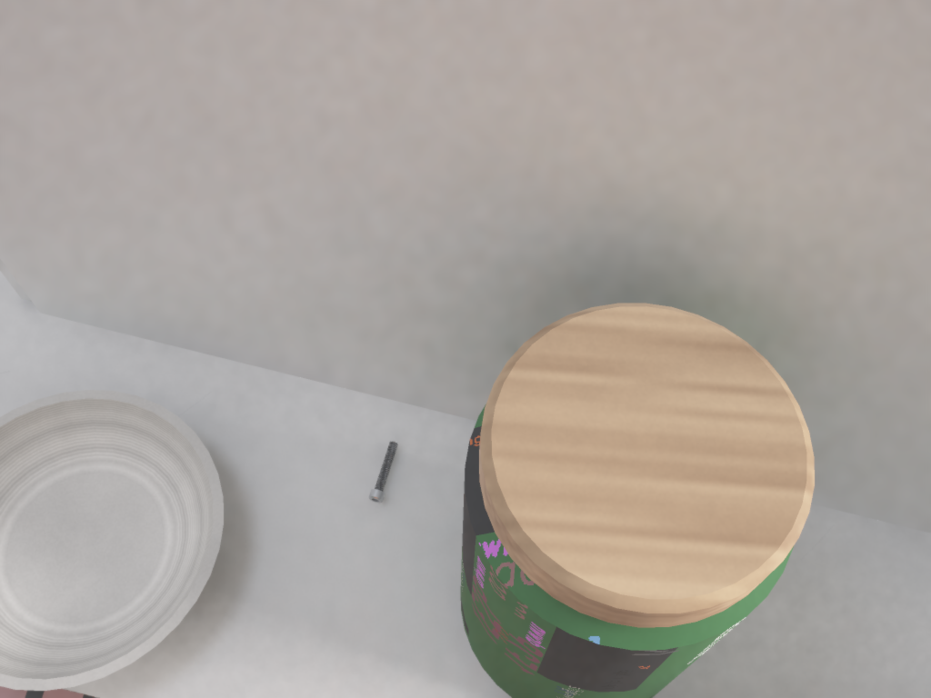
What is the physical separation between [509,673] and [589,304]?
0.318ft

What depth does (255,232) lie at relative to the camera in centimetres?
25.5

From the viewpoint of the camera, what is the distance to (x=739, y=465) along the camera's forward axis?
0.597 feet

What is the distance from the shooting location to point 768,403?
0.618ft

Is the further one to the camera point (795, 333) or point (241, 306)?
point (241, 306)

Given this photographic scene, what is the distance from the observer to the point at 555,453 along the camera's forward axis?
183mm

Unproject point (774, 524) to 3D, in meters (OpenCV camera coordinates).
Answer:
(0.056, 0.032, 0.177)

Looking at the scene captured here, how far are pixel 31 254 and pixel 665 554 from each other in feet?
0.727

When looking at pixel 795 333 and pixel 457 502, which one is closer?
pixel 795 333

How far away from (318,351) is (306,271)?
0.156 feet

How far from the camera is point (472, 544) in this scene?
0.675ft

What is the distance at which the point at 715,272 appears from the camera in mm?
218

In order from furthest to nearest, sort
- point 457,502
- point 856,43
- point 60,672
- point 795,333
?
point 457,502
point 60,672
point 795,333
point 856,43

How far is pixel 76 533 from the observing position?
29.9 centimetres

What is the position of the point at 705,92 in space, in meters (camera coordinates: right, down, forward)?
(0.042, -0.045, 0.173)

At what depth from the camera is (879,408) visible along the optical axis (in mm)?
250

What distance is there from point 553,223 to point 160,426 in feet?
0.496
